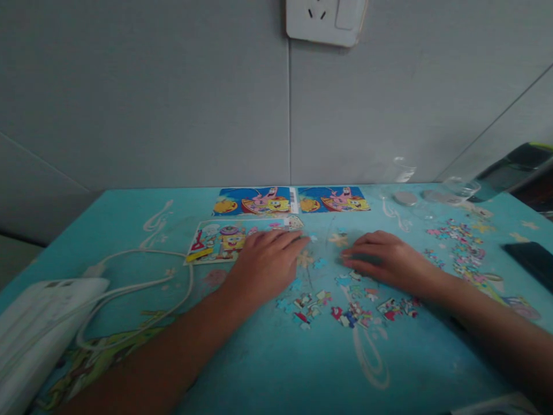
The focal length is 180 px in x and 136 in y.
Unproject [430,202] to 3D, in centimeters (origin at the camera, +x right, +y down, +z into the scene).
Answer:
(36.2, -1.5, 35.8)

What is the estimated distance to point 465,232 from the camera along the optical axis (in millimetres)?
294

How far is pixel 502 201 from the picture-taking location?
35.2cm

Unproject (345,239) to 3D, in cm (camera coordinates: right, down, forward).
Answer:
(12.5, 7.7, 30.7)

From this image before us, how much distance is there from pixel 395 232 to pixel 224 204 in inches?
13.75

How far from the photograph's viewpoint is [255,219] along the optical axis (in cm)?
35.7

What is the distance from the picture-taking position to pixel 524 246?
25.5cm

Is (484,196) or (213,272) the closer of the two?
(213,272)

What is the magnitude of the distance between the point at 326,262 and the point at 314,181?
246 mm

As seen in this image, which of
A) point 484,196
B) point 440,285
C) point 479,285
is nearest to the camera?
point 440,285

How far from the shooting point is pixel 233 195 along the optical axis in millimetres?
413

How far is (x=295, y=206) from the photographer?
14.75 inches

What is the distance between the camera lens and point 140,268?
30.6cm

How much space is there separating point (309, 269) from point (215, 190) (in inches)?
11.62

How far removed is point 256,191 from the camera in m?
0.42

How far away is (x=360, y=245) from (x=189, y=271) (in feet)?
0.84

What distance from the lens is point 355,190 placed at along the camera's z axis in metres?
0.41

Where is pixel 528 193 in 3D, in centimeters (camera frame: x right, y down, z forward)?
(81.8, -6.3, 42.1)

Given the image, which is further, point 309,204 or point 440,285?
point 309,204

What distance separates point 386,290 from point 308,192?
0.28 m

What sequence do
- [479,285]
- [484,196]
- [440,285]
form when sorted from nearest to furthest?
[440,285], [479,285], [484,196]

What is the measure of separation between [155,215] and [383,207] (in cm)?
45.3

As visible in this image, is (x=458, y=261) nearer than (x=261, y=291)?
No
